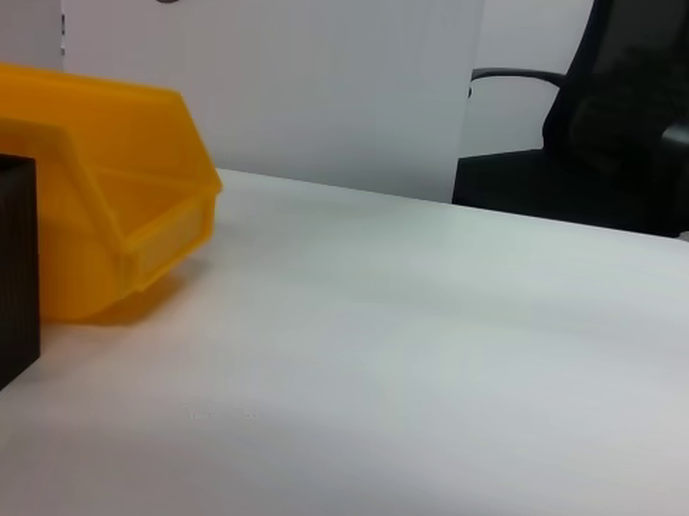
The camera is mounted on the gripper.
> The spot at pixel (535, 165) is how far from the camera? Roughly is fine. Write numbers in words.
two thousand two hundred fifteen millimetres
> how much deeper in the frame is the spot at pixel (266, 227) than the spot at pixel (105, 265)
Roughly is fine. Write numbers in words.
two hundred twenty millimetres
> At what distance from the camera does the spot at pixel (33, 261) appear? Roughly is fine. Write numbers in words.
four hundred thirty-four millimetres
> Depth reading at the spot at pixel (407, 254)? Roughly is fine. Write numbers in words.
six hundred sixty-four millimetres
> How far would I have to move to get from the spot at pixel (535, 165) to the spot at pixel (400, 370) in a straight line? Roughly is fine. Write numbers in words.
one thousand eight hundred twelve millimetres
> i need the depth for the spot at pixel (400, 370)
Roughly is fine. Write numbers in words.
four hundred eighty-nine millimetres
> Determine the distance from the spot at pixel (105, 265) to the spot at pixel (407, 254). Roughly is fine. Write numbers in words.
two hundred sixty-four millimetres
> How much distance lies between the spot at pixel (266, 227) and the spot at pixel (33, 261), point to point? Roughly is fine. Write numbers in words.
two hundred seventy-four millimetres
